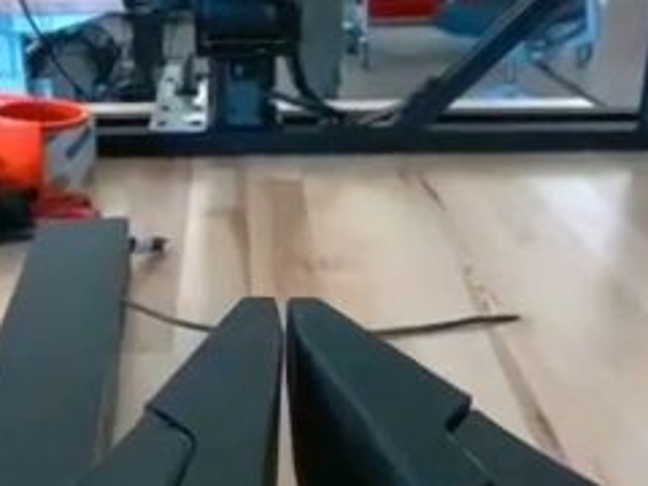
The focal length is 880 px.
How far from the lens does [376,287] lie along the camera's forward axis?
538mm

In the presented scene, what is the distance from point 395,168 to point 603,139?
186mm

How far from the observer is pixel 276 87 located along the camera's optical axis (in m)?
0.764

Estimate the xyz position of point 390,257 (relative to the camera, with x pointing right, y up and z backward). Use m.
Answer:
(0.040, -0.009, -0.575)

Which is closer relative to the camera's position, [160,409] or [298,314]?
[160,409]

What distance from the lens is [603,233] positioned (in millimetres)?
621

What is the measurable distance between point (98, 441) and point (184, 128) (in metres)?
0.477

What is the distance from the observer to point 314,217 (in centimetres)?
63.2

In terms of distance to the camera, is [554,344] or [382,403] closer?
[382,403]

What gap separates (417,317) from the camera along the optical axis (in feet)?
1.658

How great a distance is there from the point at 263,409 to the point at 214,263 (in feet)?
1.616

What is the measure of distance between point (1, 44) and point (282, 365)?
92.55 inches

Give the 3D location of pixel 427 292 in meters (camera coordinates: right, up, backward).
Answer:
(0.059, -0.029, -0.533)

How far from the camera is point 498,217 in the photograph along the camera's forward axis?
641 millimetres

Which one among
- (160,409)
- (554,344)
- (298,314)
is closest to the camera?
(160,409)

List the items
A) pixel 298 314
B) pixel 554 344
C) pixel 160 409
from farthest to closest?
pixel 554 344, pixel 298 314, pixel 160 409

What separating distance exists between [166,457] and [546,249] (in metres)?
0.552

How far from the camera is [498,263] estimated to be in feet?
1.889

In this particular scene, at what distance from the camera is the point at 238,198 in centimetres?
66.1

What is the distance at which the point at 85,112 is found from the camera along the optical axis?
0.690 meters

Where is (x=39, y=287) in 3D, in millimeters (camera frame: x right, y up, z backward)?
(-139, -22, -414)

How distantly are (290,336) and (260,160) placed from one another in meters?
0.654
